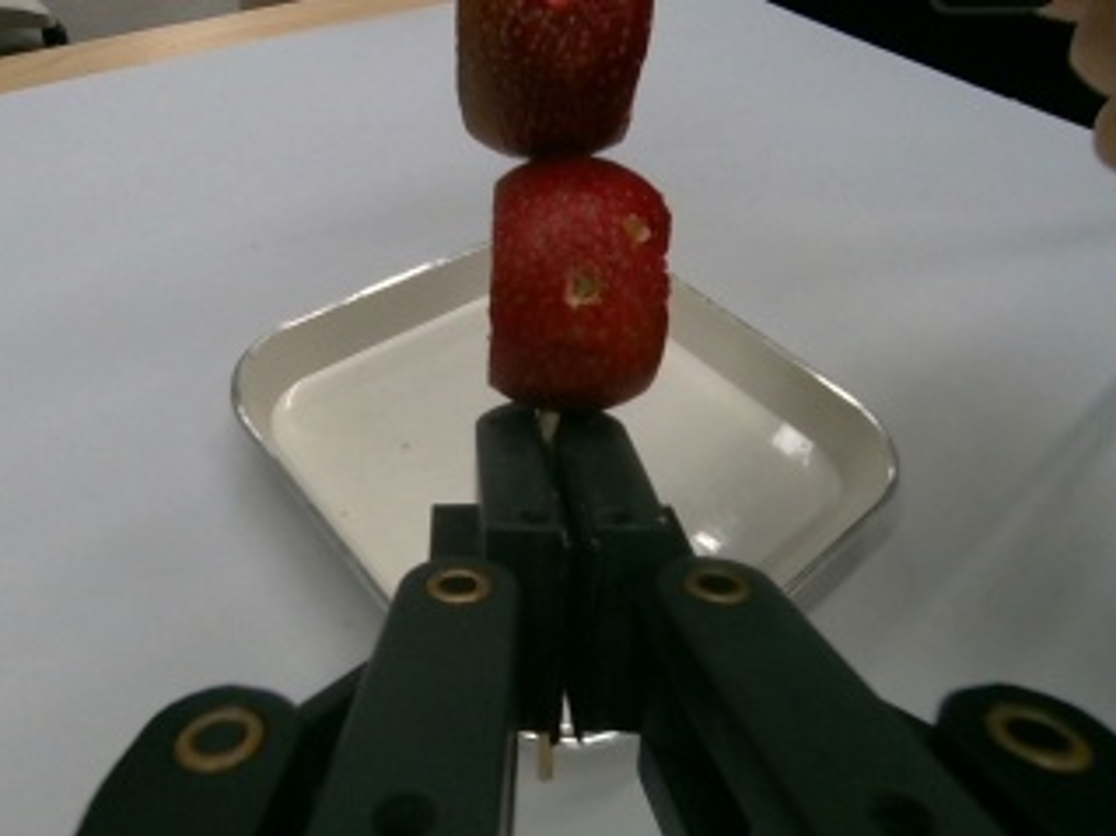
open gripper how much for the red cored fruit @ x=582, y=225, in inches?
Around 0.8 in.

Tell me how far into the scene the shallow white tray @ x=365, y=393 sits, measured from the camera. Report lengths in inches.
Around 9.3 in.

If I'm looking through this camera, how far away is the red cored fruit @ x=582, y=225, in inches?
Around 3.3 in.

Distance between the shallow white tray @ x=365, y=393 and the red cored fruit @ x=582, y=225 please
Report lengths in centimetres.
Around 16.0 cm.

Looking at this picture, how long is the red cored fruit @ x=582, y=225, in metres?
Around 0.030 m.

